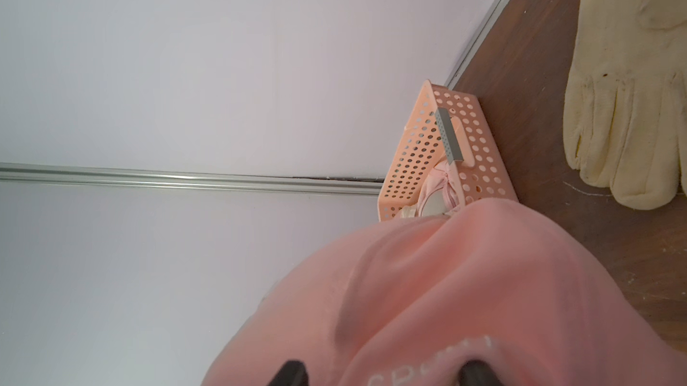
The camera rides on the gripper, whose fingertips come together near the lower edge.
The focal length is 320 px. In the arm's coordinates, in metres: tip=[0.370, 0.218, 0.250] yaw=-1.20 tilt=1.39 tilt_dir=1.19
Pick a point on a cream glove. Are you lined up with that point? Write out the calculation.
Cream glove: at (670, 53)
Where the gripper would land if it went straight down: (370, 376)
Error right in the picture ≈ -0.029 m (as if seen from straight overhead; perspective puts the point's pixel right of the landing spot)
Error up in the picture ≈ 0.168 m
Picture right, in the arm's axes = (cos(yaw), sin(yaw)) = (cos(-1.20), sin(-1.20)) = (0.362, -0.932)
Picture up, in the arm's axes = (-sin(yaw), cos(yaw)) = (0.932, 0.362)
Move = error right × picture right + error up × picture up = -0.029 × (0.362, -0.932) + 0.168 × (0.932, 0.362) = (0.146, 0.088) m
New position = tip + move = (0.370, 0.218) + (0.146, 0.088) = (0.516, 0.306) m
Length of the move = √(0.146² + 0.088²) = 0.170 m
Lined up (within 0.02 m)? 0.170 ≥ 0.02, so no
